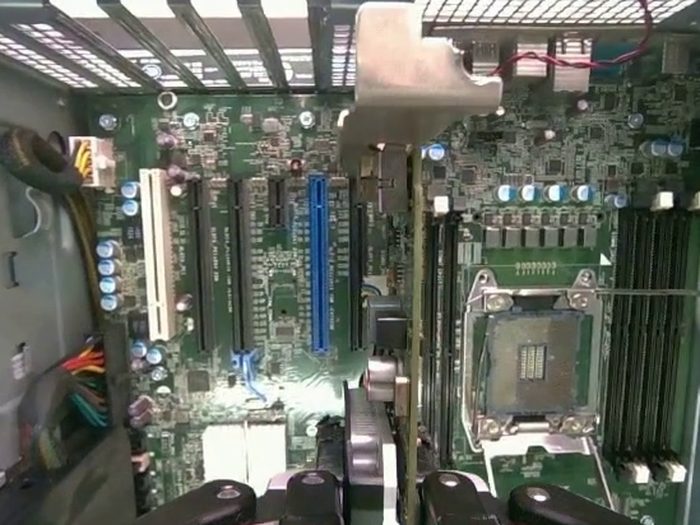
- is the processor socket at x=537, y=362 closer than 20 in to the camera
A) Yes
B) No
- A
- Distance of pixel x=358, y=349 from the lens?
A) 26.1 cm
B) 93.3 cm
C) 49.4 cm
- A
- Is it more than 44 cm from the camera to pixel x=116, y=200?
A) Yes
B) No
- B
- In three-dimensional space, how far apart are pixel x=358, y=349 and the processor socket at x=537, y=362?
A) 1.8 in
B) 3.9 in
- B
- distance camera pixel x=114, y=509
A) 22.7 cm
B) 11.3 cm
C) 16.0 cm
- A
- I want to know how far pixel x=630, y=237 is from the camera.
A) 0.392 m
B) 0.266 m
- B
